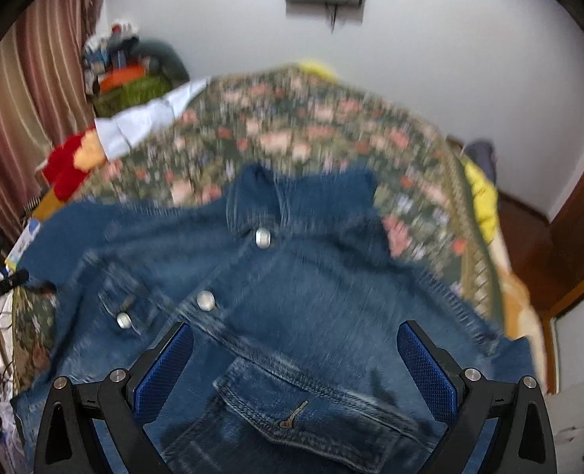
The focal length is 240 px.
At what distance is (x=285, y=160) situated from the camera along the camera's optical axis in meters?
0.34

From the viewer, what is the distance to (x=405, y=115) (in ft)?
1.63

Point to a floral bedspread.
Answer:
(312, 124)

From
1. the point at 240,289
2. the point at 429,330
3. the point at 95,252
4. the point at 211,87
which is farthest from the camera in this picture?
the point at 211,87

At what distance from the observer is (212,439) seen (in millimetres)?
111

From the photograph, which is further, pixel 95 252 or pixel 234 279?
pixel 95 252

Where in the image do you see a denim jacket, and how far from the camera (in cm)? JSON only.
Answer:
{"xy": [292, 301], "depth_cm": 20.3}

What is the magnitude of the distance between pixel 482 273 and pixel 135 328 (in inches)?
15.03

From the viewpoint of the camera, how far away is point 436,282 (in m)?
0.20

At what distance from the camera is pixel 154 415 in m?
0.06

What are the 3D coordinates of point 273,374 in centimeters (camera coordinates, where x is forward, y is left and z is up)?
(15.4, 1.4, -9.9)

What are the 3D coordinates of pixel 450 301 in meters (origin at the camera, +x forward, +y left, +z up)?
(0.183, -0.147, -0.058)

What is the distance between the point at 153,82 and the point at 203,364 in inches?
67.66

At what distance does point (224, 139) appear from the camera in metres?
0.40

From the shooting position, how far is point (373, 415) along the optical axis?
0.401 ft

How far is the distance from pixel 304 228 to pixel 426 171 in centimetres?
26.6

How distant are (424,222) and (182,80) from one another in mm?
1766

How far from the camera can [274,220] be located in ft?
0.92

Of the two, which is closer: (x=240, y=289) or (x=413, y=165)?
(x=240, y=289)
